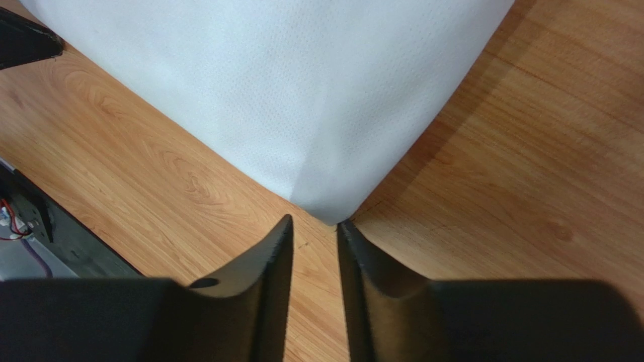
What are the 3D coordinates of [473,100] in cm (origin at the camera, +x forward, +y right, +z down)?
(10.1, 4.9, -2.5)

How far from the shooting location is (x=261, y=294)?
6.9cm

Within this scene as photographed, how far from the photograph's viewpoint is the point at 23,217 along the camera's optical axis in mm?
378

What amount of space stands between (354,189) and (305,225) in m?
0.043

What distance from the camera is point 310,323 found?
206 millimetres

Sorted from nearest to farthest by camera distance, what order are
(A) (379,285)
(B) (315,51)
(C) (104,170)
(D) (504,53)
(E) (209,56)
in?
(A) (379,285), (D) (504,53), (B) (315,51), (E) (209,56), (C) (104,170)

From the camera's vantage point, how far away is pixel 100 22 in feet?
0.523

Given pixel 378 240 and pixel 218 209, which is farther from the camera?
pixel 218 209

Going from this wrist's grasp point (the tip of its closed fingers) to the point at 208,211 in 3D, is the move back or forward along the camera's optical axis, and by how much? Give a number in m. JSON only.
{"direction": "forward", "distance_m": 0.054}

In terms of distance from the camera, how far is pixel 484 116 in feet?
0.334

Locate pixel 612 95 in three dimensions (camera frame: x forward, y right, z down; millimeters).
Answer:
(85, 77, -22)

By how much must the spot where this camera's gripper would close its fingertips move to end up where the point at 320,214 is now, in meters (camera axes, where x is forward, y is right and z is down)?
(0.000, 0.002, -0.001)

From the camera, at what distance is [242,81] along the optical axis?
13.6 centimetres

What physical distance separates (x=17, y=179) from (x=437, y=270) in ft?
1.418

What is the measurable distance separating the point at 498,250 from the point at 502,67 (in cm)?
6.7

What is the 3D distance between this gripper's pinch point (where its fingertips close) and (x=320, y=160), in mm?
29

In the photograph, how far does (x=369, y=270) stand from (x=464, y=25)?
7.1 centimetres

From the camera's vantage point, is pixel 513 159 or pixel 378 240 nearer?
pixel 513 159

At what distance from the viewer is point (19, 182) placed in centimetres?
34.7

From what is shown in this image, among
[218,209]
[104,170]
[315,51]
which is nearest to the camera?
[315,51]

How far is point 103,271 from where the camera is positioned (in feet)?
1.158

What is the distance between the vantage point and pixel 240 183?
176mm

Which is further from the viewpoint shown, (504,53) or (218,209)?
(218,209)

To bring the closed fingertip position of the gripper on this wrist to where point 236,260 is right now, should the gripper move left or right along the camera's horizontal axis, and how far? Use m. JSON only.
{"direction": "left", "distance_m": 0.023}

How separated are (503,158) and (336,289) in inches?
4.37

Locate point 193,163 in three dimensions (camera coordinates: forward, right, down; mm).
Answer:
(187, -72, -10)

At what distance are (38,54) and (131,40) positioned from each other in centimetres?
8.1
